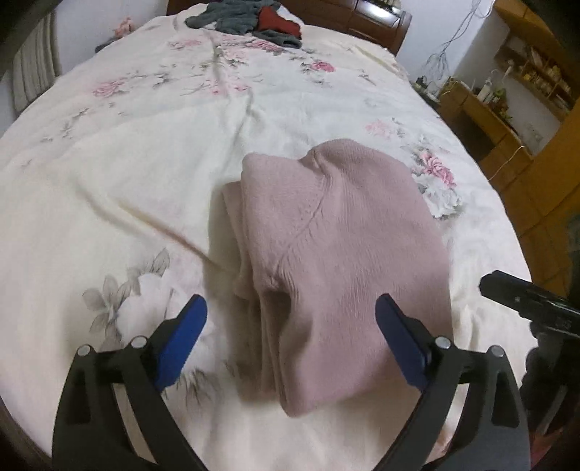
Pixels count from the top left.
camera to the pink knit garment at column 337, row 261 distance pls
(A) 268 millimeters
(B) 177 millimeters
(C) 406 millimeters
B
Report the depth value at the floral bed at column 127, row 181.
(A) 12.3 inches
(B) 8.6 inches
B
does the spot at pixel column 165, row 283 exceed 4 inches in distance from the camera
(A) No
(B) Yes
B
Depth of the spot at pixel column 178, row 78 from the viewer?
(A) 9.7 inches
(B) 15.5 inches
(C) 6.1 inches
B
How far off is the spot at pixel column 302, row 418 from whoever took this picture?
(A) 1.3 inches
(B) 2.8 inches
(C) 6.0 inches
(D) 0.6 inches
C
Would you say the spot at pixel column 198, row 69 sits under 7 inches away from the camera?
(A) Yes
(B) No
B
